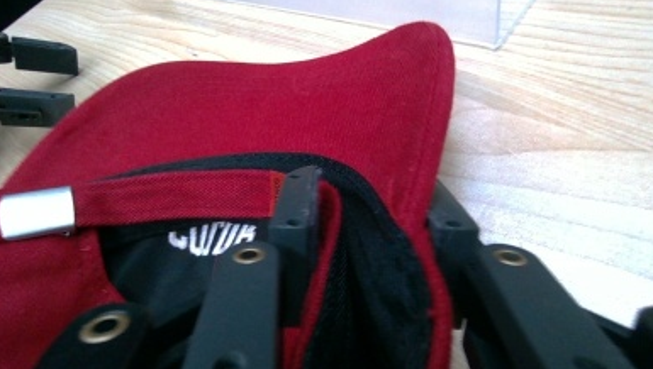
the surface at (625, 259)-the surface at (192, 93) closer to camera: surface at (625, 259)
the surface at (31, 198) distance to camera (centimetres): 13.2
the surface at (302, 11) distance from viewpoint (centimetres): 23.0
